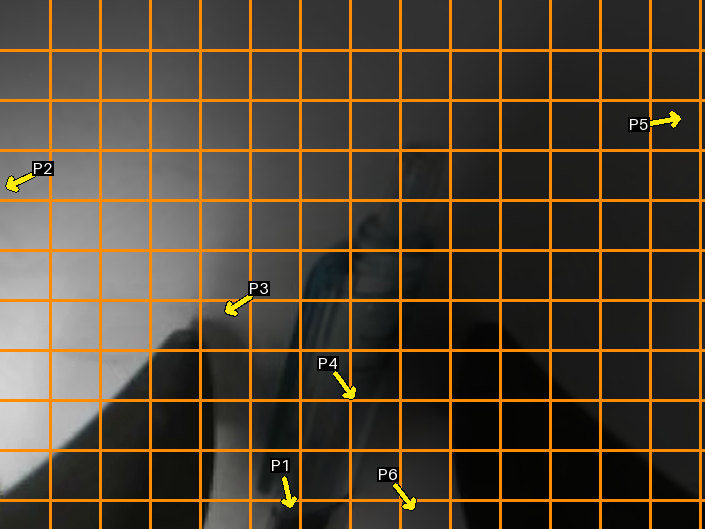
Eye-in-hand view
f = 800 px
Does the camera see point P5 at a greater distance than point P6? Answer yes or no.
No.
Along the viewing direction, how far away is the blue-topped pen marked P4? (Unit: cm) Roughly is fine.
About 11 centimeters.
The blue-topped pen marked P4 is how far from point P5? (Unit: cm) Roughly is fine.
About 6 centimeters.
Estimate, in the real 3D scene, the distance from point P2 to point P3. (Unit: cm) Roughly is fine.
About 3 centimeters.
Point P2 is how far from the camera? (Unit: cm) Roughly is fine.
About 11 centimeters.
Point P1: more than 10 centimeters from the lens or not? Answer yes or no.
Yes.
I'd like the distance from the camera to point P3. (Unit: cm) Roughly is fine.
About 11 centimeters.
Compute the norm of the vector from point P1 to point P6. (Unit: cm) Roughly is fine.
About 2 centimeters.
